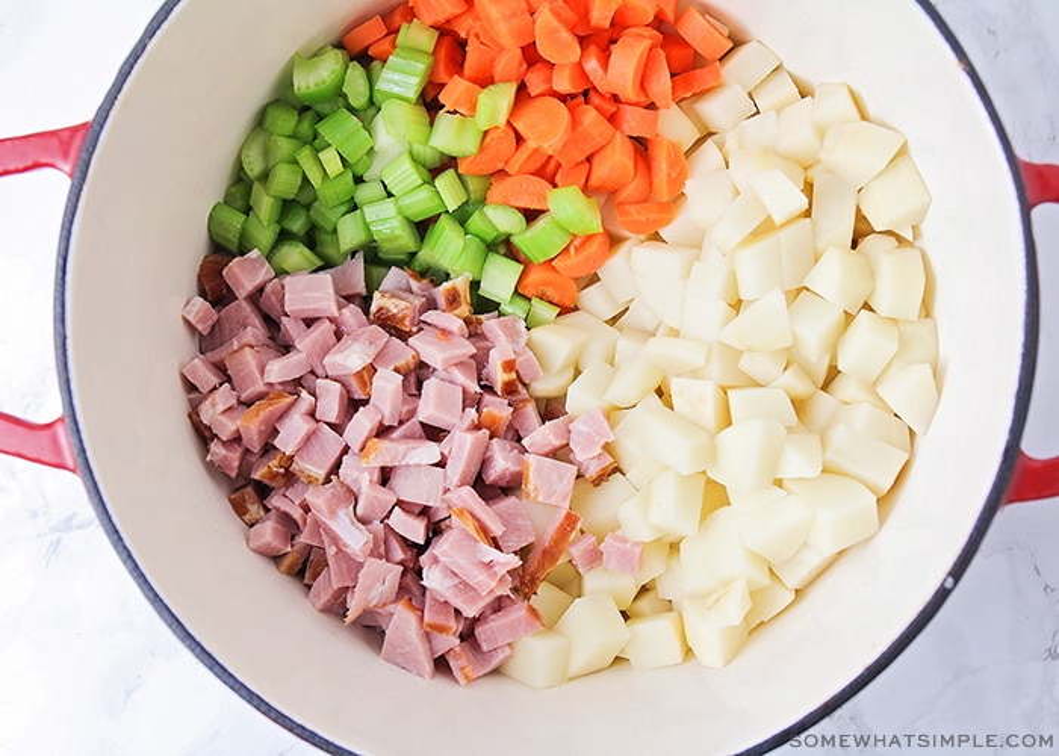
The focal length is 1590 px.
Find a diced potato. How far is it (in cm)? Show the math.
Position in the image: (592, 632)
Edge pixels: (586, 673), (598, 593)
Apparent span = sqrt((598 - 586)^2 + (673 - 593)^2) = 81 px
Physical span ≈ 2.4 cm
Depth = focal length * physical span / apparent span = 1590 * 2.4 / 81 = 47.1 cm
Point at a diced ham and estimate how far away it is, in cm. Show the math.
Position in the image: (407, 641)
Edge pixels: (398, 604), (418, 676)
Apparent span = sqrt((418 - 398)^2 + (676 - 604)^2) = 75 px
Physical span ≈ 2.2 cm
Depth = focal length * physical span / apparent span = 1590 * 2.2 / 75 = 46.6 cm
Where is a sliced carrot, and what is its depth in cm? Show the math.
Position in the image: (628, 67)
Edge pixels: (625, 100), (631, 35)
Apparent span = sqrt((631 - 625)^2 + (100 - 35)^2) = 65 px
Physical span ≈ 2.0 cm
Depth = focal length * physical span / apparent span = 1590 * 2.0 / 65 = 48.9 cm
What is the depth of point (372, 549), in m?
0.46
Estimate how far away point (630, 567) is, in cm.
46.9
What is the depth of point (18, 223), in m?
0.55
